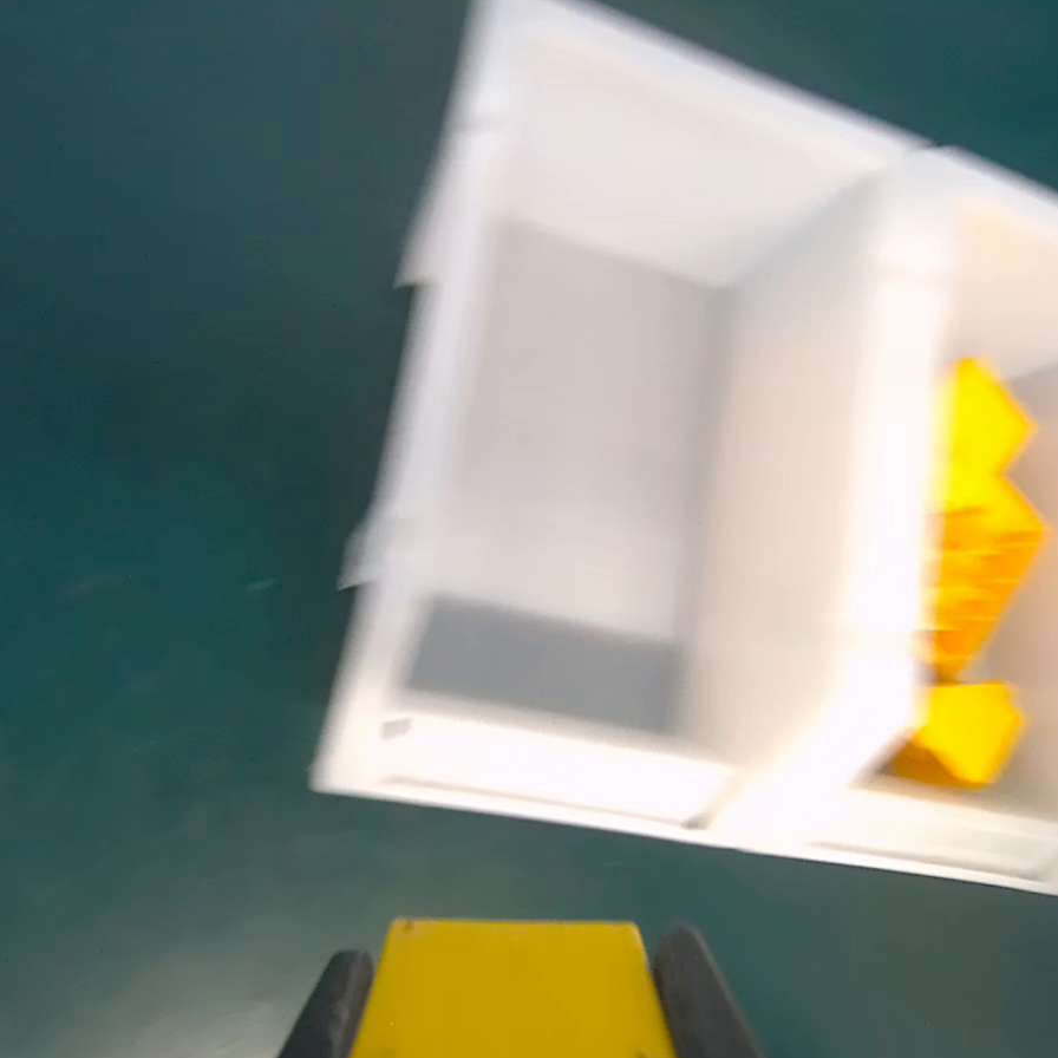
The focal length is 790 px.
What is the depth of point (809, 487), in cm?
20.8
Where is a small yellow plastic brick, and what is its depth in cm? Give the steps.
Position in the image: (513, 1050)
Edge pixels: (354, 1040), (671, 1040)
Apparent size = 671 - 354 = 317 px
True size ≈ 2.9 cm
Depth = focal length × true size / apparent size = 790 × 2.9 / 317 = 7.2 cm
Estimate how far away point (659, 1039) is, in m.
0.074
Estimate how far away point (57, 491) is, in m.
0.214
